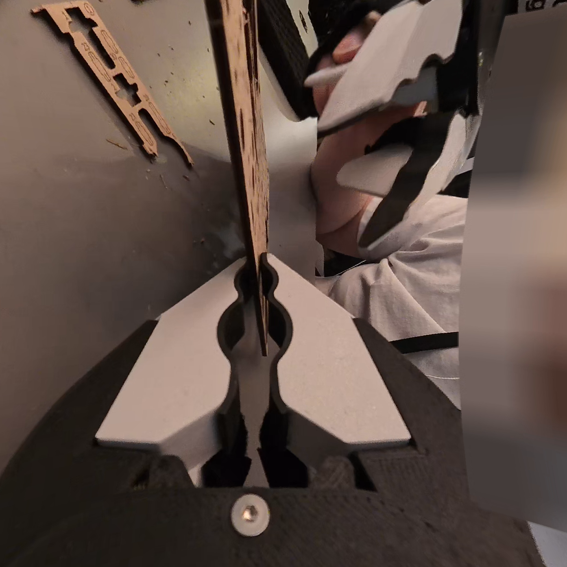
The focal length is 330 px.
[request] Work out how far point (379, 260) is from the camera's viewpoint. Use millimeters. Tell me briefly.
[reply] That's 434mm.
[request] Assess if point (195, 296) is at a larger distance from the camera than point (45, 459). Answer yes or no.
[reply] Yes
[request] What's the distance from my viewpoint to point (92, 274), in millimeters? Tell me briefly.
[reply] Depth: 120mm.
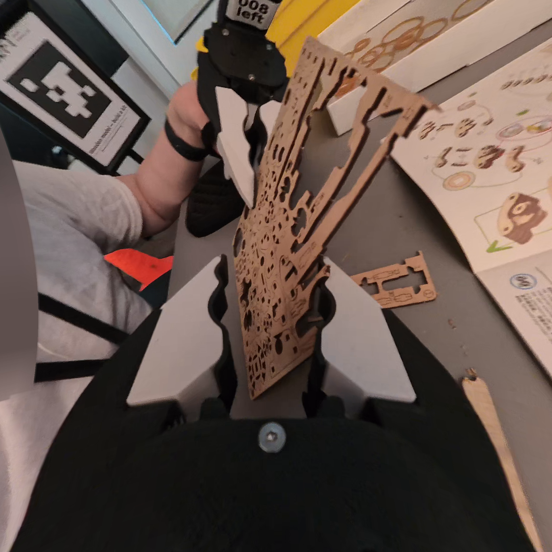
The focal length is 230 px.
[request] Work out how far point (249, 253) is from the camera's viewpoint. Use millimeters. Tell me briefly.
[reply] That's 192mm.
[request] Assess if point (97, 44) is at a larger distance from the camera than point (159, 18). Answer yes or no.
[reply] No
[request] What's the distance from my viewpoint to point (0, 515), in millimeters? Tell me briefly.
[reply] Depth: 170mm.
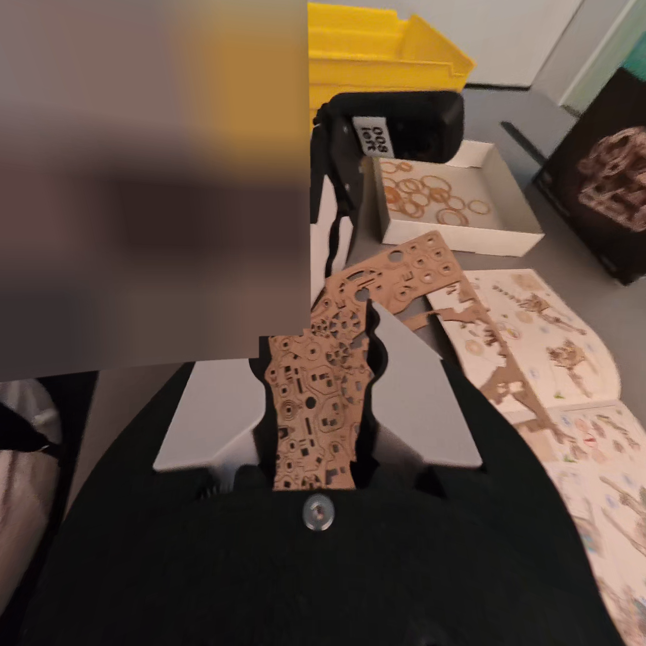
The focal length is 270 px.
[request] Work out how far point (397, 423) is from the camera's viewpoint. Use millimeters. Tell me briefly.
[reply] That's 71mm.
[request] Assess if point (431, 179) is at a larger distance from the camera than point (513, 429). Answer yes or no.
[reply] Yes
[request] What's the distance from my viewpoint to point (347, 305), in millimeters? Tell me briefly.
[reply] Depth: 192mm.
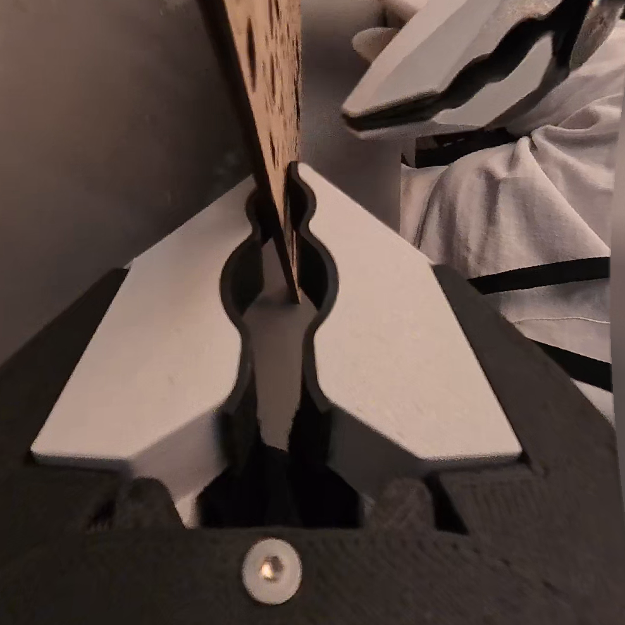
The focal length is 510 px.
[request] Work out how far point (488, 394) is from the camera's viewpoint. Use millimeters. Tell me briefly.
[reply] That's 76mm.
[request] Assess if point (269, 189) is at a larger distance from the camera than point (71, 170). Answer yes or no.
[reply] No
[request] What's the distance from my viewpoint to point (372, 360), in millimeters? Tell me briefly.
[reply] Depth: 80mm.
